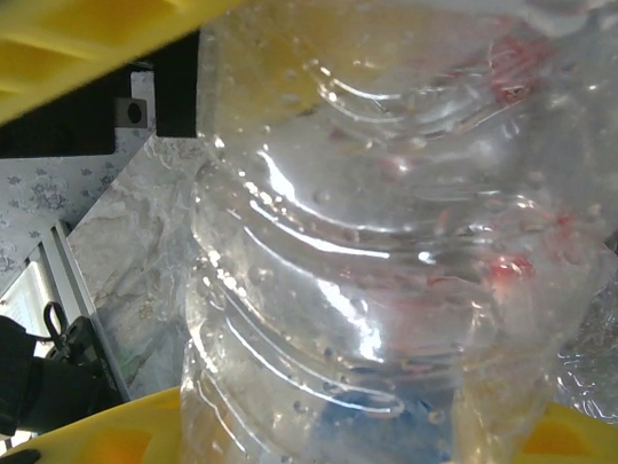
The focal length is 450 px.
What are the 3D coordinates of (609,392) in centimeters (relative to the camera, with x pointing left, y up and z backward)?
(-15.7, -8.4, -22.5)

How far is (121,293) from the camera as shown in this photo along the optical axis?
497 millimetres

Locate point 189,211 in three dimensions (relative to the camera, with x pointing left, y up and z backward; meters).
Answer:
(0.131, 0.023, -0.496)

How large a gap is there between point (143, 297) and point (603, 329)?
0.410 m

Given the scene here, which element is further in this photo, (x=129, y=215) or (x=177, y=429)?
(x=129, y=215)

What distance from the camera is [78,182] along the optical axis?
65.3cm

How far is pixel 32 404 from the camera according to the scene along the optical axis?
382 millimetres

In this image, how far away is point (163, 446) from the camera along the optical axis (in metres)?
0.066

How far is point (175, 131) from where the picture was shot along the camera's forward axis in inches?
5.22

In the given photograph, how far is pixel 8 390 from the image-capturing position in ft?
1.175

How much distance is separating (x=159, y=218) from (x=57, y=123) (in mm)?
426

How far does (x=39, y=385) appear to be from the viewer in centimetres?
38.8

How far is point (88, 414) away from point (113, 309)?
11.1 cm

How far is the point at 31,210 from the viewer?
2.082ft

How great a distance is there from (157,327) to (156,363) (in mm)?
37

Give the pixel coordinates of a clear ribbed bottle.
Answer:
(406, 243)

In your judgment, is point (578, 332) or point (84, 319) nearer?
point (578, 332)

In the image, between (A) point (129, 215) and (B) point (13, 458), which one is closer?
(B) point (13, 458)
